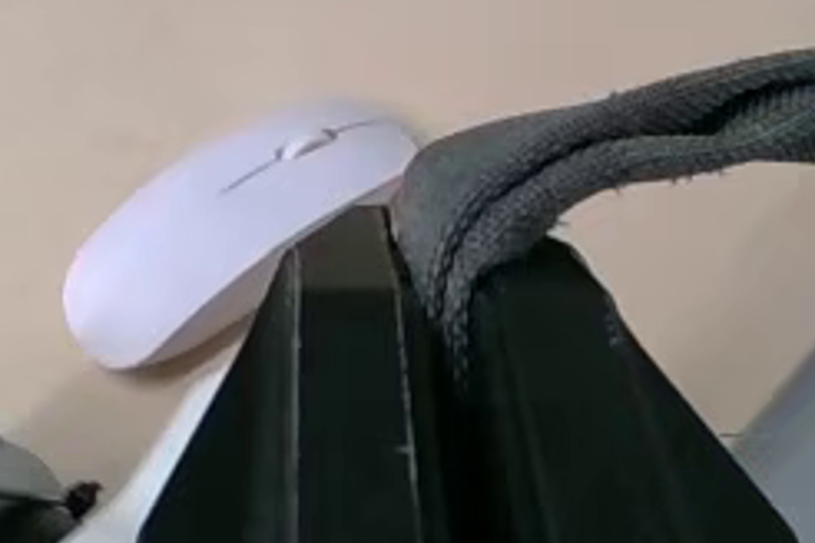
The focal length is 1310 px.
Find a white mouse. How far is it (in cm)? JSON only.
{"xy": [180, 266], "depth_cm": 34.4}
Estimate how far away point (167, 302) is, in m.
0.337
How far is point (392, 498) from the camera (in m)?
0.064
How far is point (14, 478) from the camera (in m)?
0.222
